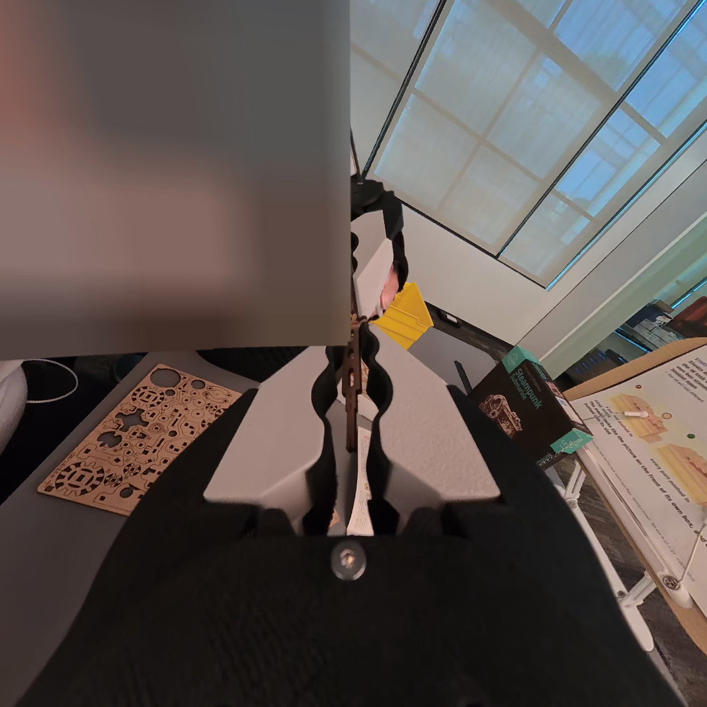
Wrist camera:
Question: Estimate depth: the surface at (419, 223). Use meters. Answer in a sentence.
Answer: Measured from the camera, the surface at (419, 223) is 2.80 m away.

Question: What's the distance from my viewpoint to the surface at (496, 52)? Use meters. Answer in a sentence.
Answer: The surface at (496, 52) is at a depth of 2.16 m.

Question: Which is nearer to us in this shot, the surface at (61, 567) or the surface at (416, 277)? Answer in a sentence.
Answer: In the comparison between the surface at (61, 567) and the surface at (416, 277), the closer to the camera is the surface at (61, 567).

